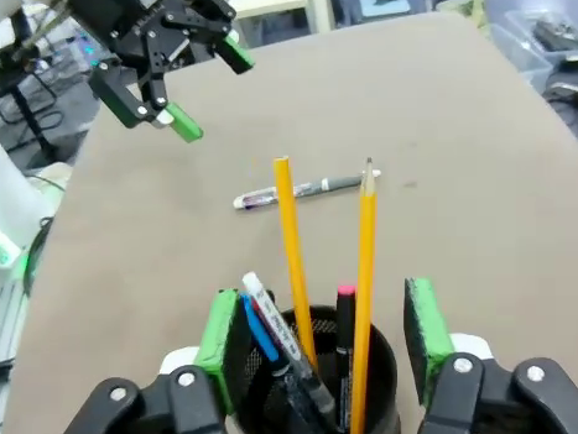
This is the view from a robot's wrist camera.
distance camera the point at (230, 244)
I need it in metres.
Close to 0.401 m.

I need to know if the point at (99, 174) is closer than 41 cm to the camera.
No.

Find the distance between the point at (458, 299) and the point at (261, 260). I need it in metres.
Somewhere around 0.165 m.

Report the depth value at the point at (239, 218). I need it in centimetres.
Estimated at 42.1 cm.

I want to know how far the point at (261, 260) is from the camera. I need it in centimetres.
38.1 cm.

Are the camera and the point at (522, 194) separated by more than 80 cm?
No.

